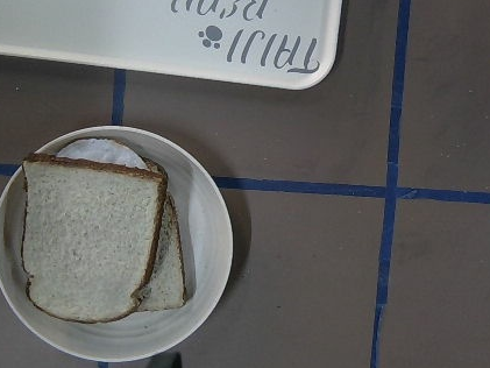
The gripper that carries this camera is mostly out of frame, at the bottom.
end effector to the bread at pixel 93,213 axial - 27.5 cm.
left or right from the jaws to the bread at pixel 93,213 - Left.
